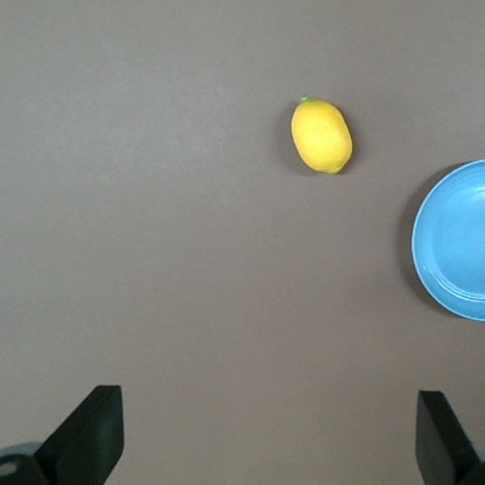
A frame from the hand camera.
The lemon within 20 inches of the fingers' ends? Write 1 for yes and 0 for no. 1
